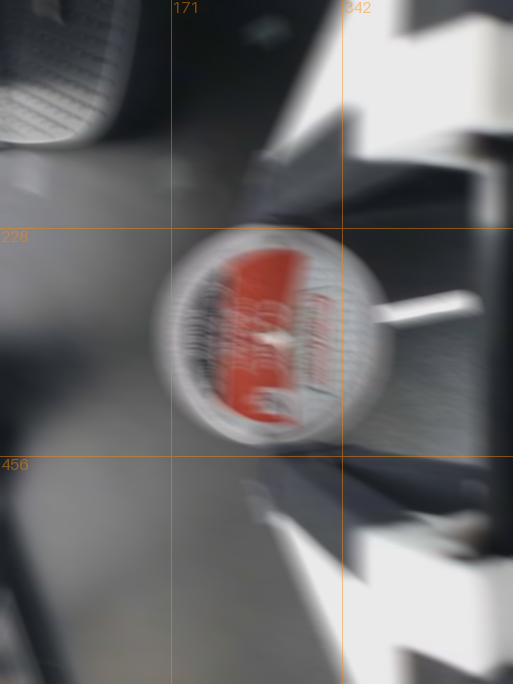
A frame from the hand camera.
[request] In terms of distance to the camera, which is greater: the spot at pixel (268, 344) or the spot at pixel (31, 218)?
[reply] Probably the spot at pixel (31, 218).
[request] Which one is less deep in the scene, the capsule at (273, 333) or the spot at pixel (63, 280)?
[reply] Should be the capsule at (273, 333).
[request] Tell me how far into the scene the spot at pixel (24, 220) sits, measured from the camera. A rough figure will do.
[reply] The depth is 20 inches.
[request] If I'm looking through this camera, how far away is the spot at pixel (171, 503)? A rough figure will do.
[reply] 19 inches or so.
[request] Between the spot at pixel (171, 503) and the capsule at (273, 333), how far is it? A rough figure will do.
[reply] ~15 inches
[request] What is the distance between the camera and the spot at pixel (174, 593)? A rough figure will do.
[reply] 20 inches or so.
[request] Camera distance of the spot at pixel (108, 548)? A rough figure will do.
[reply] Depth: 22 inches.
